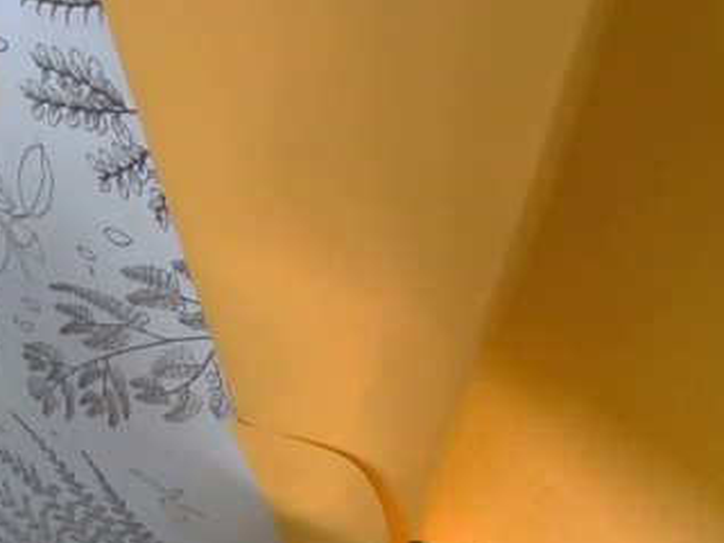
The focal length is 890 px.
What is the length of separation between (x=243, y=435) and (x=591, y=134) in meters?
0.102

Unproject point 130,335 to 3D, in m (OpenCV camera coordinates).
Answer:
(-0.045, 0.012, 0.173)

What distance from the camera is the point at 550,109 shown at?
0.089 m

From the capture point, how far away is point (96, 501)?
0.236 m

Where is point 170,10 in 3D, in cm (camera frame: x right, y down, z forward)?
(-2.5, -3.4, 11.4)

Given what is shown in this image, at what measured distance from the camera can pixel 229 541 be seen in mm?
200

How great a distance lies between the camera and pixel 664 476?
0.107 metres

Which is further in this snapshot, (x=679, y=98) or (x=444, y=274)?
(x=444, y=274)

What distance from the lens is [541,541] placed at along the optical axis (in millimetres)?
129

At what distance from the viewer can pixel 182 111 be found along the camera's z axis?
124 mm

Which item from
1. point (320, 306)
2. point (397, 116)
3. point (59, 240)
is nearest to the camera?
point (397, 116)

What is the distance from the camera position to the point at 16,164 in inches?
6.38

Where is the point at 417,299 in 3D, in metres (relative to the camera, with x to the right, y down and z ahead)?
(0.007, 0.004, 0.117)

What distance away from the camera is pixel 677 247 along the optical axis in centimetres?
9.0

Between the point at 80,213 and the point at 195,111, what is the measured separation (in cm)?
4.7

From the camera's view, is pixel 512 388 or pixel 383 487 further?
pixel 383 487

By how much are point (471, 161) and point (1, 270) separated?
0.423ft

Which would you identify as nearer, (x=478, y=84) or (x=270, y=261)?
(x=478, y=84)

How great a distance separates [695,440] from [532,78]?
47mm

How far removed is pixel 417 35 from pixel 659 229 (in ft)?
0.107

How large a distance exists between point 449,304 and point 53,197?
84mm

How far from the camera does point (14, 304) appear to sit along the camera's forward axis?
197mm

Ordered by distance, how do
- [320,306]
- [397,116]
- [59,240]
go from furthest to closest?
[59,240] > [320,306] > [397,116]
